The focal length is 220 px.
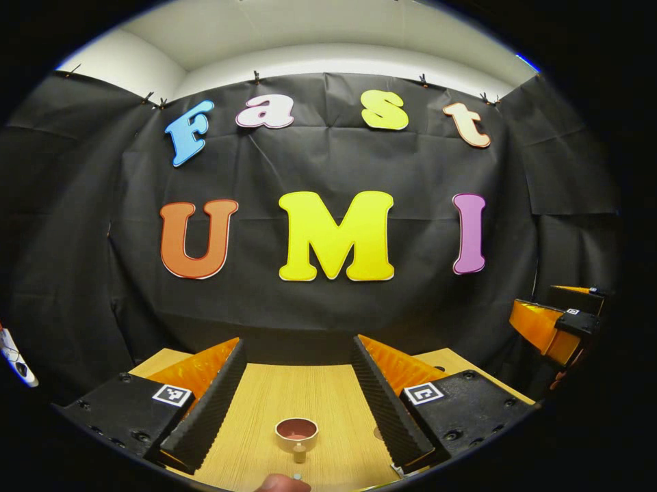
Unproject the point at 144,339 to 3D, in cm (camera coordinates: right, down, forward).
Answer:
(-60.7, 36.5, 47.5)

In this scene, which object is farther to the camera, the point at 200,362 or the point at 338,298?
the point at 338,298

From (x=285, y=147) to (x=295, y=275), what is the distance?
0.414 meters

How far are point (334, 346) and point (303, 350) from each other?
8.9cm

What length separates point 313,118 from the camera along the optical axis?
23.18 inches

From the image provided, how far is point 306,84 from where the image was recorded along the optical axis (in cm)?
59.3

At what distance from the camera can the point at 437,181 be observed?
626 mm

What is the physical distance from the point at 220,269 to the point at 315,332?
1.077 ft

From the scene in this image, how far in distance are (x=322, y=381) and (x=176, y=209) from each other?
69.9 centimetres

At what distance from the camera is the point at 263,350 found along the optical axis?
0.535 meters

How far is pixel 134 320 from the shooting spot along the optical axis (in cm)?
47.2

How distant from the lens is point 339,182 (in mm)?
583

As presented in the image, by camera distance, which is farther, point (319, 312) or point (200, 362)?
point (319, 312)

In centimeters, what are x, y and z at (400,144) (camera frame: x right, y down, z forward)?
(24.5, -37.3, 61.9)

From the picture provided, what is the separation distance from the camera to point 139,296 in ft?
1.607

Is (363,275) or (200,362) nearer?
(200,362)

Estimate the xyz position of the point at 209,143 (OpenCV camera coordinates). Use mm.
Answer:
(-365, -376, 550)

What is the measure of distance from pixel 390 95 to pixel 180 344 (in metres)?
1.250

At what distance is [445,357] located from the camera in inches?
22.12

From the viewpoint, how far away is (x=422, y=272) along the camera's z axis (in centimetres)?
59.7

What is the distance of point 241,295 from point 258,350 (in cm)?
19.3
